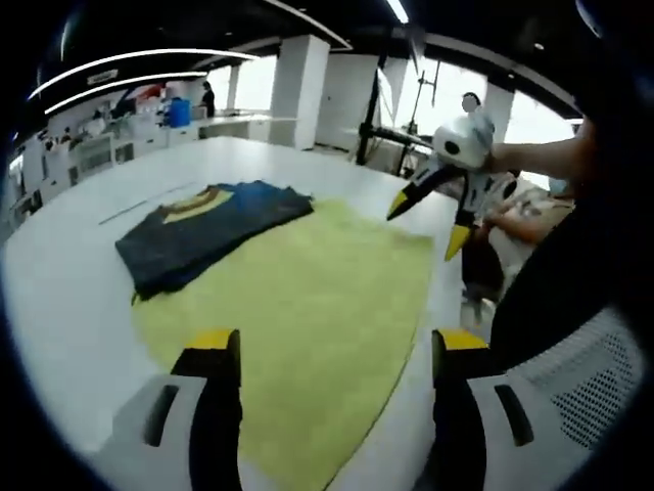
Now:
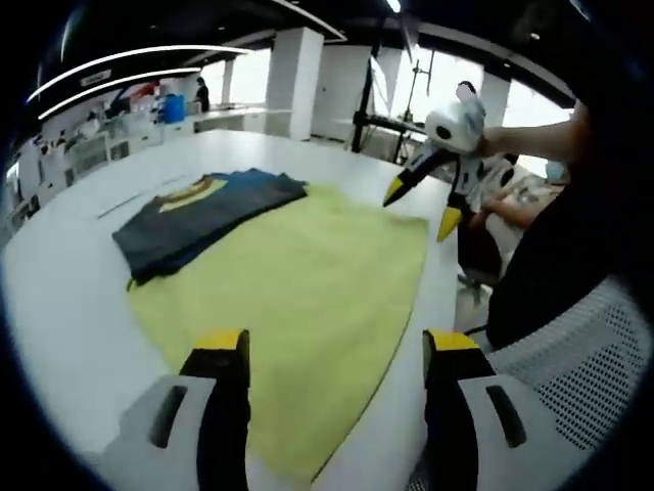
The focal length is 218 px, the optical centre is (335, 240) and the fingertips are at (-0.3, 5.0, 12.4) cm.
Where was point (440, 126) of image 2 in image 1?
[449, 141]
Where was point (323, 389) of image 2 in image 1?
[331, 404]
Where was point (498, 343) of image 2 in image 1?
[500, 365]
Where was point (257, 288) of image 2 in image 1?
[264, 308]
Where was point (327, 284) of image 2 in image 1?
[334, 304]
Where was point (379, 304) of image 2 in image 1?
[386, 323]
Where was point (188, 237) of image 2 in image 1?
[193, 252]
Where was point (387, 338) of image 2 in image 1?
[394, 355]
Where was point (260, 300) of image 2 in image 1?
[267, 319]
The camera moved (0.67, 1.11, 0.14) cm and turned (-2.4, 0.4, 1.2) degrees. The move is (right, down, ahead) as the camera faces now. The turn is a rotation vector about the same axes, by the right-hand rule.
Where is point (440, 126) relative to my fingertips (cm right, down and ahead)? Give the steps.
Match in image 1: (449, 141)
Lens distortion: too large to triangulate
Estimated depth ≈ 22.5 cm
Right of the camera ≈ 13.3 cm
Down from the camera ≈ -14.4 cm
From the fingertips = (right, down, depth) − fingertips = (13.3, -14.4, 22.5) − (-0.3, 5.0, 12.4) = (13.6, -19.4, 10.1) cm
Between the fingers? no
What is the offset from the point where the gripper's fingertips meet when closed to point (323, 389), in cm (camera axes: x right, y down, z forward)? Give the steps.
Match in image 1: (331, 404)
Lens distortion: too large to triangulate
Estimated depth ≈ 12.4 cm
Right of the camera ≈ -0.8 cm
Down from the camera ≈ 10.3 cm
From the fingertips = (right, down, depth) − fingertips = (-0.8, 10.3, 12.4) − (-0.3, 5.0, 12.4) = (-0.5, 5.3, 0.0) cm
Between the fingers? no
